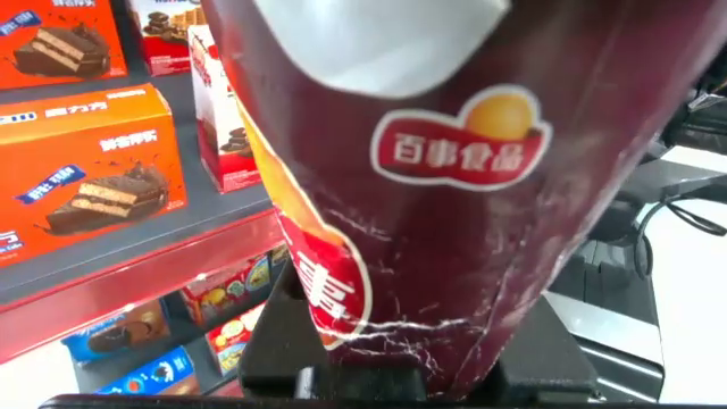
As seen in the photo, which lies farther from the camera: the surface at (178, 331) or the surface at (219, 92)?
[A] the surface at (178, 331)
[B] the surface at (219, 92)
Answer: A
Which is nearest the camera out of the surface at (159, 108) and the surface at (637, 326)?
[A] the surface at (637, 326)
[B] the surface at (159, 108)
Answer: B
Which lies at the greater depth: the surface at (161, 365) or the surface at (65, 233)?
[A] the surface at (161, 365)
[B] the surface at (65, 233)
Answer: A
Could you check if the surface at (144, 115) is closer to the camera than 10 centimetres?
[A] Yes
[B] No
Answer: B
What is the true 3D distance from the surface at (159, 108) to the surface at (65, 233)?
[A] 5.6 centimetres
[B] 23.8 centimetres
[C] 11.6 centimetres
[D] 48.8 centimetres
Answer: C
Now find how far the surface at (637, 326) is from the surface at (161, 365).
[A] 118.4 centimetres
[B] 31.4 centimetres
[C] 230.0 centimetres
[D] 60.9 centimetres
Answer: D
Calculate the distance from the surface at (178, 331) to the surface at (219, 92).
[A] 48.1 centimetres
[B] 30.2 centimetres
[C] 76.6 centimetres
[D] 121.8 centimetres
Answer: A
